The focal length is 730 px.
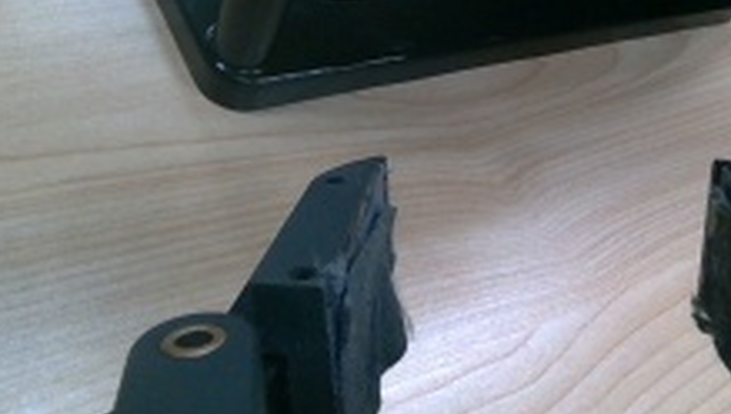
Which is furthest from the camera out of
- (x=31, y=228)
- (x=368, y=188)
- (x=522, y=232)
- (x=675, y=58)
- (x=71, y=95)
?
(x=675, y=58)

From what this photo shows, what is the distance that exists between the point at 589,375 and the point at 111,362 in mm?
128

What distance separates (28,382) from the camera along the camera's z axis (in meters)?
0.163

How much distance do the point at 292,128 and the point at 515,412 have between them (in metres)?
0.103

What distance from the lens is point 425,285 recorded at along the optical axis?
20.5cm

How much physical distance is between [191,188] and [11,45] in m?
0.060

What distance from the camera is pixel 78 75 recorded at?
204 mm

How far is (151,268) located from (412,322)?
6.7cm

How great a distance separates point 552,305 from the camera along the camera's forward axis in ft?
0.704

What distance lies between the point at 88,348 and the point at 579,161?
0.165 metres

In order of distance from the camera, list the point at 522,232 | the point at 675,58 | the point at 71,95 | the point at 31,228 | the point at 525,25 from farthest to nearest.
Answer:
the point at 675,58
the point at 525,25
the point at 522,232
the point at 71,95
the point at 31,228

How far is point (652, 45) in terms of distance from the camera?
0.301 meters

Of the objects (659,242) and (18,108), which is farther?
(659,242)

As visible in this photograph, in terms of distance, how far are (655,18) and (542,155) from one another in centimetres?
10.1

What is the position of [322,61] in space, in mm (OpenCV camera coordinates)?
(-12, -43, 220)

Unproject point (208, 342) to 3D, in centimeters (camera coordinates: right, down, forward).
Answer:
(-1.5, 1.3, 7.4)

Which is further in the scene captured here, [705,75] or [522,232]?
[705,75]

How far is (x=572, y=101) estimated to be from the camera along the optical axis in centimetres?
26.5

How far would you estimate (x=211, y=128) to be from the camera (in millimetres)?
209

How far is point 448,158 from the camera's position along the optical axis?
0.759ft

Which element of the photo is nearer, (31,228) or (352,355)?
(352,355)

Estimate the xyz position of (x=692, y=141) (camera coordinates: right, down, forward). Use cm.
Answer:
(13.2, -2.6, 27.7)

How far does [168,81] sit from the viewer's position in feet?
0.696
